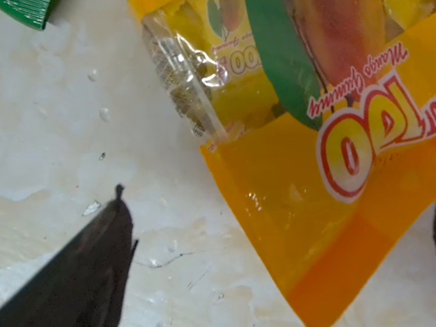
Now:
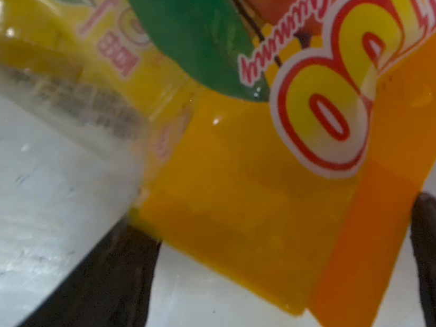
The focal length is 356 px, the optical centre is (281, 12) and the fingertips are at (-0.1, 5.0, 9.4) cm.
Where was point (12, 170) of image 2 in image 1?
[186, 278]
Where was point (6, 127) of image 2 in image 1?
[186, 246]
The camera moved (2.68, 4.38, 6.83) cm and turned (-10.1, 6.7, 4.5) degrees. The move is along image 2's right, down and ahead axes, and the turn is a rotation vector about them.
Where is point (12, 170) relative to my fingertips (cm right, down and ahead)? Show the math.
In image 1: (186, 278)
Lens distortion: small
Corrected for the turn = (186, 278) rotated by (10.1, -6.7, -4.5) degrees = (170, 205)
Shift in x = 170 - 12 = 158 px
Pixels from centre = 170 - 281 = -111 px
Depth = (focal length · move right - pixels from centre · move ahead) / shift = (356 · 2.68 - (-111) · 6.83) / 158 = (954.08 - (-758.13)) / 158 = 1712.21 / 158 = 10.8 cm
Right of the camera ≈ -8.1 cm
Down from the camera ≈ 4.5 cm
Offset = (right, down, depth) - fingertips = (-8.1, 4.5, 10.8) - (-0.1, 5.0, 9.4) = (-8.0, -0.5, 1.4) cm
Is that point where the fingertips would close? no
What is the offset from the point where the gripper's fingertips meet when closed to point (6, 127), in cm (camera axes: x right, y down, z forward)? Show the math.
In image 1: (186, 246)
Lens distortion: small
Corrected for the turn = (186, 246) rotated by (10.1, -6.7, -4.5) degrees = (167, 178)
Shift in x = 167 - 6 = 161 px
Pixels from centre = 167 - 281 = -114 px
Depth = (focal length · move right - pixels from centre · move ahead) / shift = (356 · 2.68 - (-114) · 6.83) / 161 = (954.08 - (-778.62)) / 161 = 1732.7 / 161 = 10.8 cm
Right of the camera ≈ -8.4 cm
Down from the camera ≈ 3.2 cm
Offset = (right, down, depth) - fingertips = (-8.4, 3.2, 10.8) - (-0.1, 5.0, 9.4) = (-8.3, -1.8, 1.4) cm
Is that point where the fingertips would close? no
